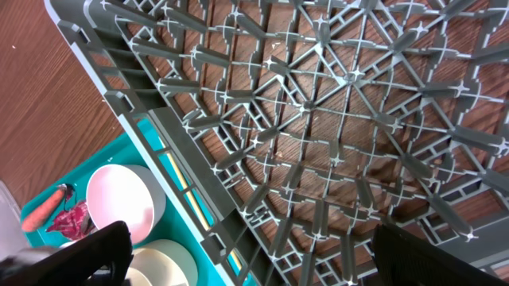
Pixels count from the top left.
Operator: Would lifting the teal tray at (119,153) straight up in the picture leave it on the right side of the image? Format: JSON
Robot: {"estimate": "no"}
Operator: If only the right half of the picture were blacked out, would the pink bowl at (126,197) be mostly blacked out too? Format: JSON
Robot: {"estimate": "no"}
